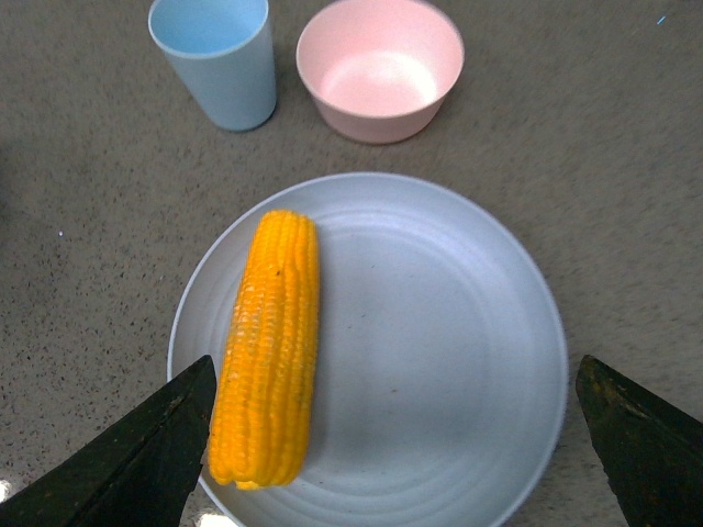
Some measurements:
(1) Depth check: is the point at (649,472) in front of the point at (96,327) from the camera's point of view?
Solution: yes
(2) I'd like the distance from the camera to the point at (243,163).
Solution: 12.9 in
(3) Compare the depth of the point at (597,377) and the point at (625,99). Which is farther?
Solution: the point at (625,99)
